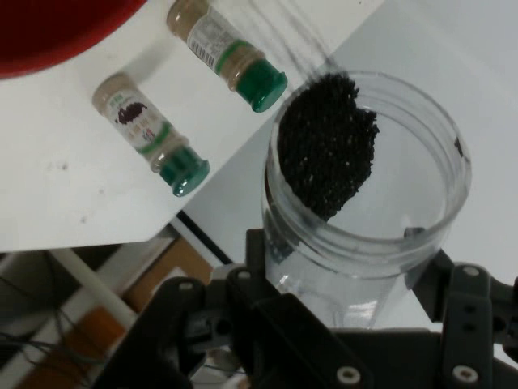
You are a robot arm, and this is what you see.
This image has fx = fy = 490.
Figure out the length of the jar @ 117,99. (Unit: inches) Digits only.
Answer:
4
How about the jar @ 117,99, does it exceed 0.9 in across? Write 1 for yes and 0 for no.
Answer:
1
